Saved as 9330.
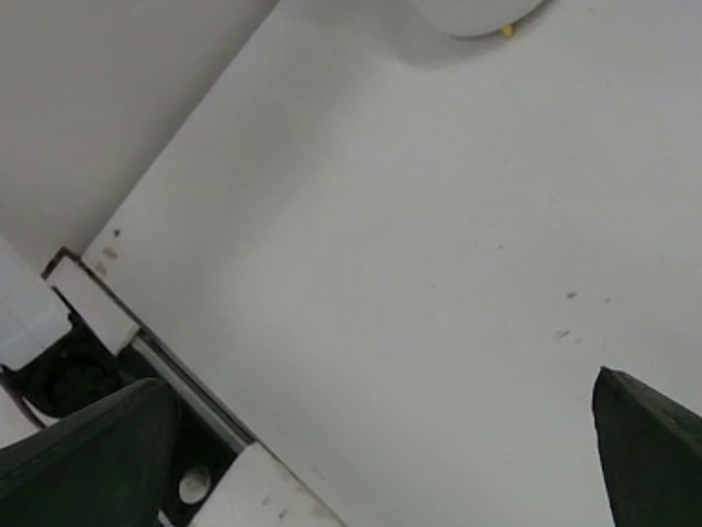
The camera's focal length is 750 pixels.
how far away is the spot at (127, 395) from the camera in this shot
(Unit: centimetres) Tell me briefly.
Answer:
Roughly 13.2 cm.
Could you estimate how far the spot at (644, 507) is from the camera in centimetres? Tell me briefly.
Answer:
Approximately 11.4 cm.
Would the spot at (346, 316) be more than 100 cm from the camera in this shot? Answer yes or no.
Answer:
No.
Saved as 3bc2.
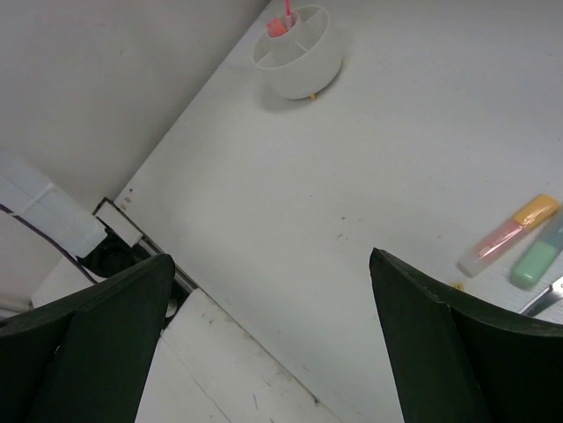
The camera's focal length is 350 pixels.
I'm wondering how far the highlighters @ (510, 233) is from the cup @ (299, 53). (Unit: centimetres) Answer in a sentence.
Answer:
My estimate is 41.4 cm.
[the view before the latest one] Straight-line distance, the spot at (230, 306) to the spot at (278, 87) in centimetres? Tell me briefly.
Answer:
Straight line: 25.1 cm.
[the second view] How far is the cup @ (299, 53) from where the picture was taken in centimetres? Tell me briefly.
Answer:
57.4 cm.
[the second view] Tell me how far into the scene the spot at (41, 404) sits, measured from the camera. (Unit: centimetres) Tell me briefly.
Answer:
Roughly 7.0 cm.
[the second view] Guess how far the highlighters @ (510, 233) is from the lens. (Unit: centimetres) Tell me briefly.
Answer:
37.4 cm from the camera.
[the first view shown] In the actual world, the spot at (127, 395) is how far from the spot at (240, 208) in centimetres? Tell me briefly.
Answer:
Estimated: 58.7 cm.
